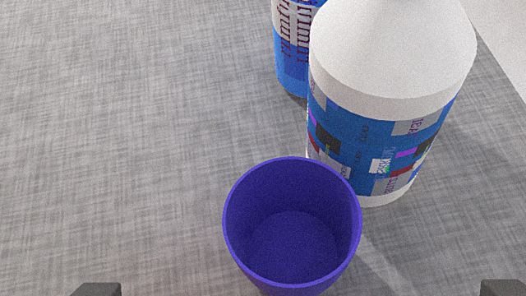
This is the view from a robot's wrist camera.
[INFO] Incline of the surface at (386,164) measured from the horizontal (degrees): 90
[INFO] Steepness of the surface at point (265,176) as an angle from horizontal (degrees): 87
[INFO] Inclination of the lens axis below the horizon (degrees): 58
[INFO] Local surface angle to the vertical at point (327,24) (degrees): 36
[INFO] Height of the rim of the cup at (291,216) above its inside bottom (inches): 2.0
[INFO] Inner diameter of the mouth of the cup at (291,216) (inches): 2.3
